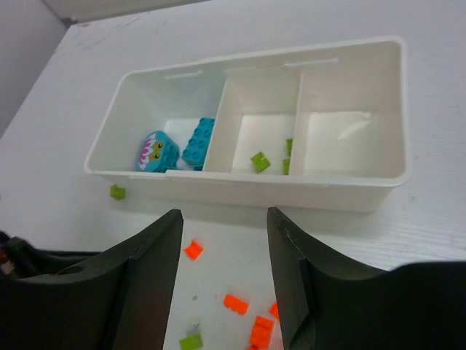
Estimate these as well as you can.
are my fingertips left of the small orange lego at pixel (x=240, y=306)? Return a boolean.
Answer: true
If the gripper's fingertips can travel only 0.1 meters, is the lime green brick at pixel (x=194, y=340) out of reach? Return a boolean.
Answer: true
